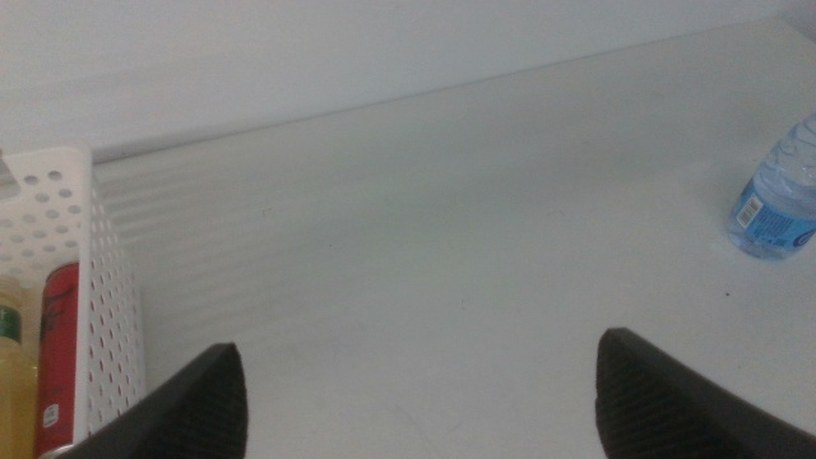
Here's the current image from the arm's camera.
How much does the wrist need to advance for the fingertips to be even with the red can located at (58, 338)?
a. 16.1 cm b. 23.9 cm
b. 23.9 cm

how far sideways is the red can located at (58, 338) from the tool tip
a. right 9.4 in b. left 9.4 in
b. left 9.4 in

